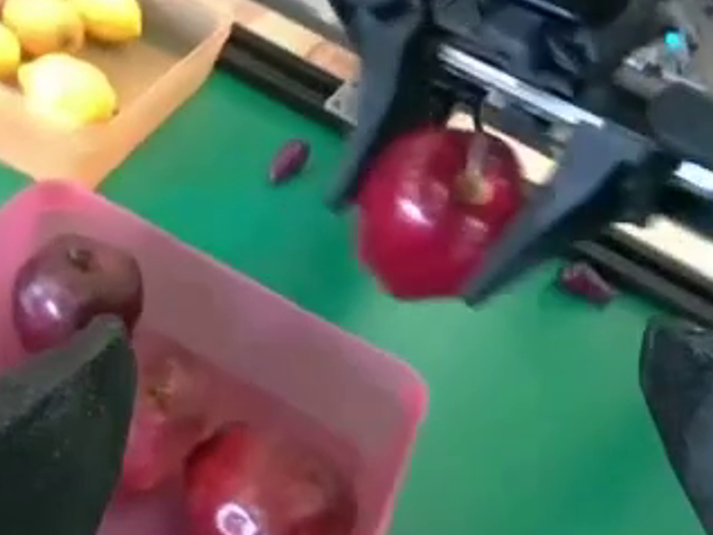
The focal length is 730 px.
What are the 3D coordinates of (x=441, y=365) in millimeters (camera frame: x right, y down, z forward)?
(62, 71, 540)

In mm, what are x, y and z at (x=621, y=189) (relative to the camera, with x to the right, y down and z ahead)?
(92, -27, 255)

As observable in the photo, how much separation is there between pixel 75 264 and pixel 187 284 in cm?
7.2

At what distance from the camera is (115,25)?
25.04 inches

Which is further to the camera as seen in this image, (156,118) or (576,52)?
(156,118)

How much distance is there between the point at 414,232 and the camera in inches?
10.51

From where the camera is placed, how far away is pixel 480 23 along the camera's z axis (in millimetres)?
275

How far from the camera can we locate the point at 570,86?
265 millimetres

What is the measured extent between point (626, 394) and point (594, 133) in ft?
1.340

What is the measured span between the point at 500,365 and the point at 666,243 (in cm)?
32.8

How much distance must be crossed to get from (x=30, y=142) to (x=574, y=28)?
1.231 feet

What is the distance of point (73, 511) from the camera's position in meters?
0.086

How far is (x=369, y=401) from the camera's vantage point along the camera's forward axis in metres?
0.430

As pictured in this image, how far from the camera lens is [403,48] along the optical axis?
11.09 inches

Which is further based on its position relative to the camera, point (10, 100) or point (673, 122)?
point (10, 100)

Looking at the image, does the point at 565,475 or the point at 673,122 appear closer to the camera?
the point at 673,122

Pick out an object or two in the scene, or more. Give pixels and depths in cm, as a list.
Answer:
- pink tray [345, 374]: 42.8 cm

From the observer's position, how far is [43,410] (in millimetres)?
78
